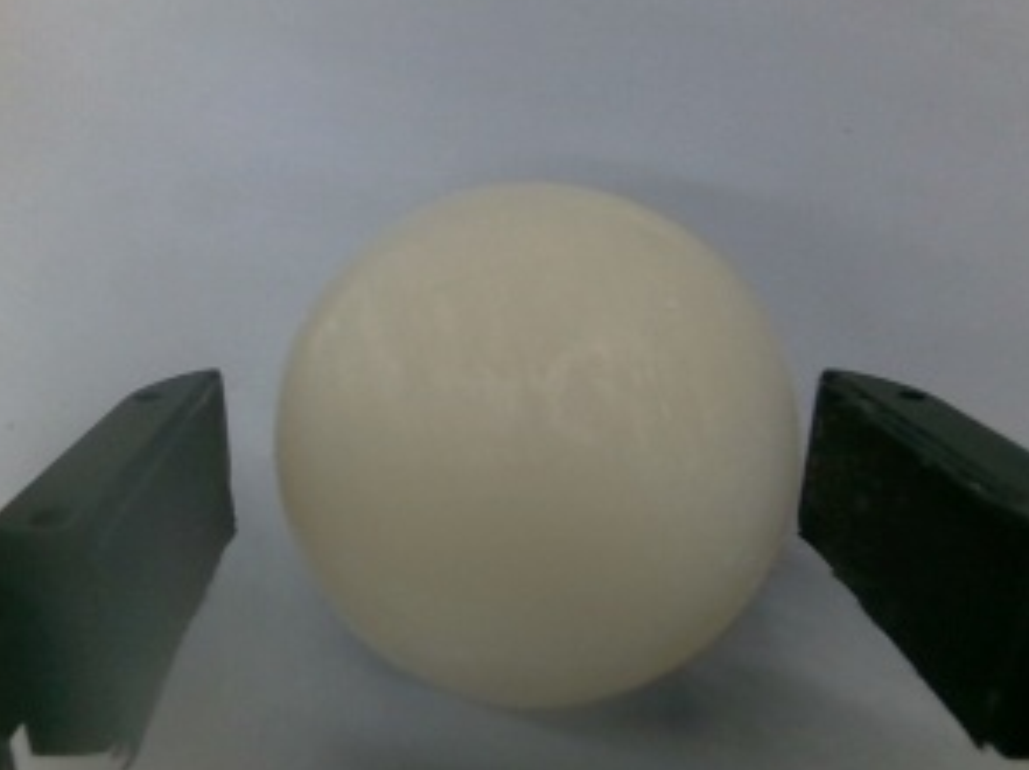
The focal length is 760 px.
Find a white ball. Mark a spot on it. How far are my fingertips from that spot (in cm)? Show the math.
Where the fingertips would meet: at (506, 407), depth ≈ 11.2 cm
White ball: at (537, 425), depth ≈ 9.0 cm
Forward = object depth - fingertip depth = 9.0 - 11.2 = -2.2 cm
Right of the fingertips ≈ 0.2 cm
Down from the fingertips ≈ 0.1 cm
Distance = sqrt(forward^2 + right^2 + down^2) = sqrt((-2.2)^2 + 0.2^2 + 0.1^2) = 2.2 cm
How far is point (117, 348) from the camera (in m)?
0.134
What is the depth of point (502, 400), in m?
0.091
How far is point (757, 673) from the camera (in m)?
0.118
